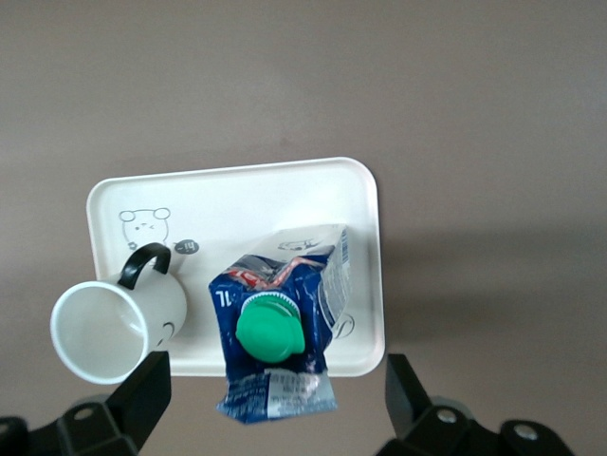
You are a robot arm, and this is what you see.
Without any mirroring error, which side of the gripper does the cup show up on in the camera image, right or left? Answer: Left
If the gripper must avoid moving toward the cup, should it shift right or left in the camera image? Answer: Right
